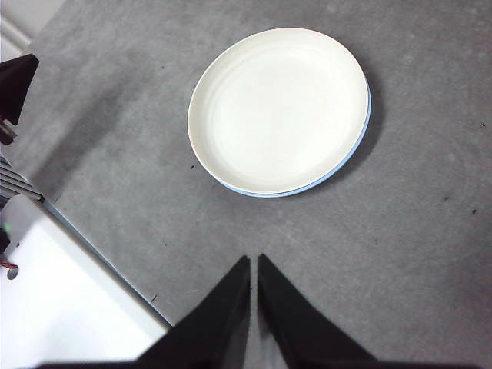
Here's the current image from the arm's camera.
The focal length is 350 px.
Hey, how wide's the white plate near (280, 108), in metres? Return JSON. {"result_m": 0.20}
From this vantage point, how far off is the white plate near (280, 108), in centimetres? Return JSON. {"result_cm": 41}
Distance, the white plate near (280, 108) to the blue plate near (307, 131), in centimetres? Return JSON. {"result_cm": 5}
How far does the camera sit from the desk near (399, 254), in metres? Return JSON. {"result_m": 0.31}
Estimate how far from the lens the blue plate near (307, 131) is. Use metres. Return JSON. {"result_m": 0.38}
